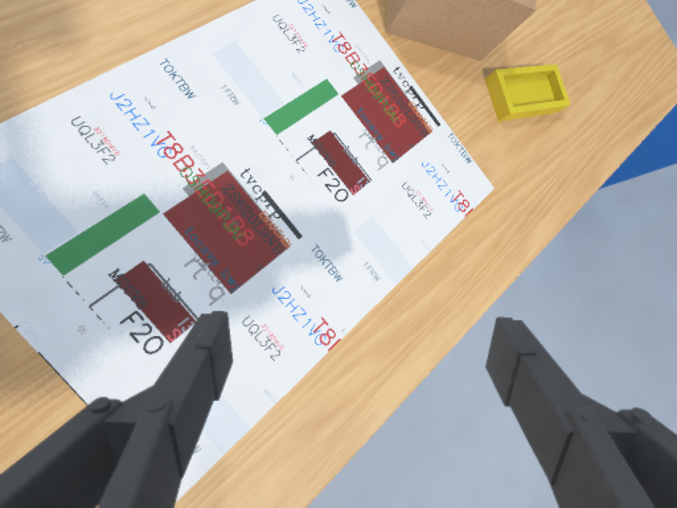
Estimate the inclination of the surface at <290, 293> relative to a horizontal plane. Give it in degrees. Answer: roughly 0 deg
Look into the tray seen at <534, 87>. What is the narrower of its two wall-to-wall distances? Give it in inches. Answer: roughly 1.1in
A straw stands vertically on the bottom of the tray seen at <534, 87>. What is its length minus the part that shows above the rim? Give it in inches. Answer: roughly 0.3in
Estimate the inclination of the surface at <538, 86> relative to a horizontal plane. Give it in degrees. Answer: roughly 0 deg
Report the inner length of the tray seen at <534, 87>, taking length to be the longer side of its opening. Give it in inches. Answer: roughly 2.4in
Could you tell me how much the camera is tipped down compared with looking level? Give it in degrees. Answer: roughly 68 deg
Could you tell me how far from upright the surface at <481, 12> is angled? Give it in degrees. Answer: roughly 0 deg
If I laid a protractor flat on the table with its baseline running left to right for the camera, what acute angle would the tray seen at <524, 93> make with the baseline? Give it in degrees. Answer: roughly 18 deg
